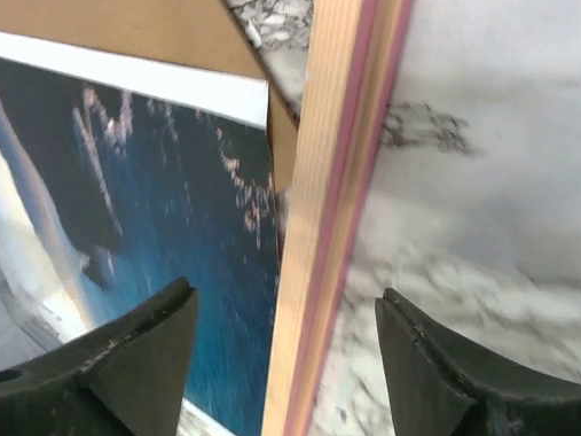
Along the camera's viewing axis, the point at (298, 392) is 0.240 m out.
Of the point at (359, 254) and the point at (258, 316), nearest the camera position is the point at (359, 254).
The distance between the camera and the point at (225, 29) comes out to 0.176 m.
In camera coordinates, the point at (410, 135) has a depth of 0.149 m.
